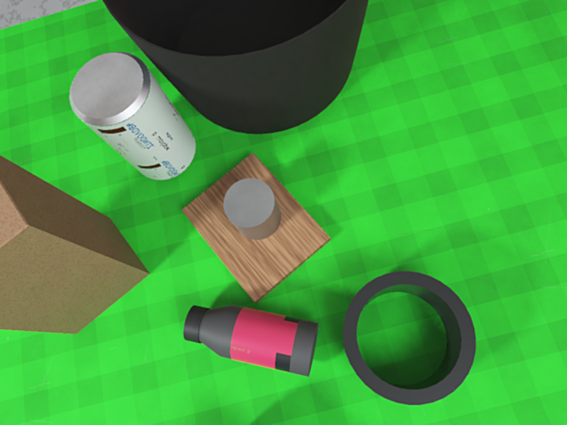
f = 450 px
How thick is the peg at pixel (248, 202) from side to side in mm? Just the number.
43
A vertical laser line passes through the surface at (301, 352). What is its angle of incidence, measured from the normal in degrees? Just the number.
12
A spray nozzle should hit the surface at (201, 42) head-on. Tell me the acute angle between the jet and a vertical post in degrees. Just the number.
0
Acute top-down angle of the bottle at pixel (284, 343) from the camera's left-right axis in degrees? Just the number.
12
